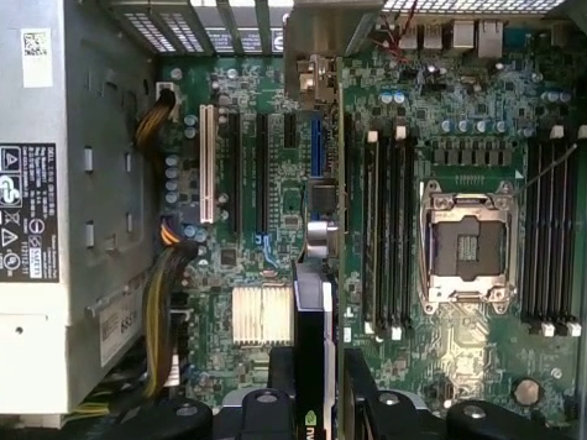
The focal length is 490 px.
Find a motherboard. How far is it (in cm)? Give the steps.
Pixel: (464, 192)
Edge pixels: (162, 217), (584, 228)
Apparent size = sqrt((584 - 162)^2 + (228 - 217)^2) = 422 px
Real size ≈ 31.7 cm
Depth = focal length * real size / apparent size = 490 * 31.7 / 422 = 36.8 cm
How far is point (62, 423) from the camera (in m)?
0.302
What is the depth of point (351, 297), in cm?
37.5
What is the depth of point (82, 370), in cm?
24.8
